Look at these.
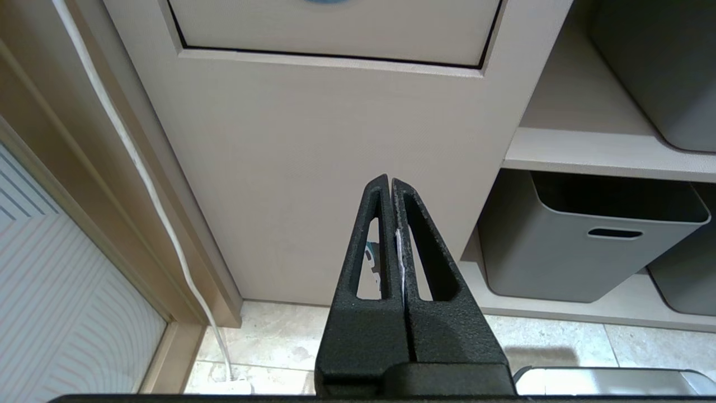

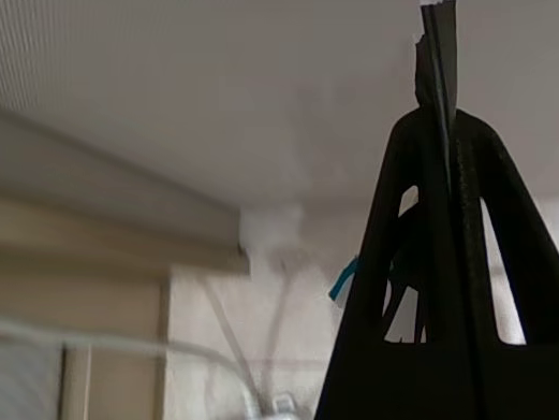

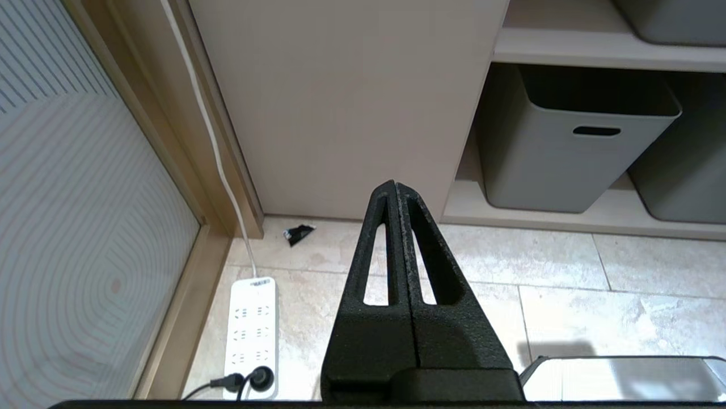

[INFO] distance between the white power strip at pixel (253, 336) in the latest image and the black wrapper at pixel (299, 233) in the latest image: 24.2 cm
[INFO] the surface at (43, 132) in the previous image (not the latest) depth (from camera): 33.1 cm
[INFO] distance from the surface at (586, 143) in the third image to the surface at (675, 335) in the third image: 42.6 cm
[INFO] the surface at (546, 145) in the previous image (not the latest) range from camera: 34.8 cm
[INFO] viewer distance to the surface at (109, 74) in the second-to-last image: 25.6 cm
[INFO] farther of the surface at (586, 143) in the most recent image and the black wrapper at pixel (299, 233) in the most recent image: the black wrapper at pixel (299, 233) in the most recent image
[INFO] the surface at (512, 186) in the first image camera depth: 62.6 cm
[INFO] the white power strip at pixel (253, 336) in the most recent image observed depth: 67.4 cm
